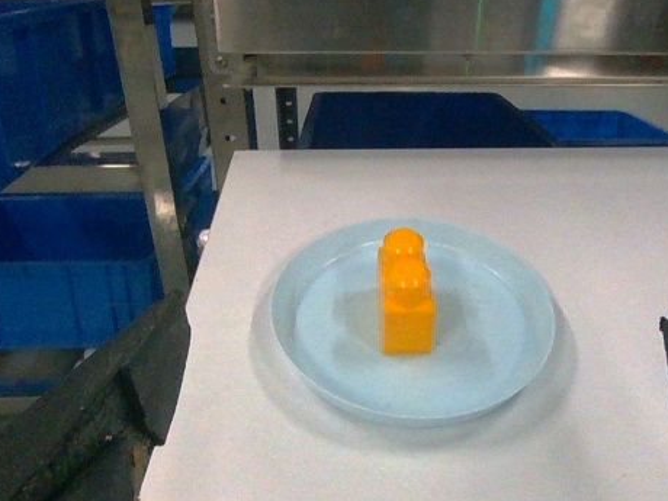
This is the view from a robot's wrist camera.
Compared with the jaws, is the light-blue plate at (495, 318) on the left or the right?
Right.
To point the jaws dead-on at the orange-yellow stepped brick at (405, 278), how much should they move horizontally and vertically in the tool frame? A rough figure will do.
Right by 1 centimeter / down by 14 centimeters.
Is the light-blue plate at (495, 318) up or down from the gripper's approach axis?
Go down.
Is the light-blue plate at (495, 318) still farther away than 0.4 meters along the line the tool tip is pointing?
No.
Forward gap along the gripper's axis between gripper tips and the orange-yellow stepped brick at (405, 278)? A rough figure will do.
19 centimeters.
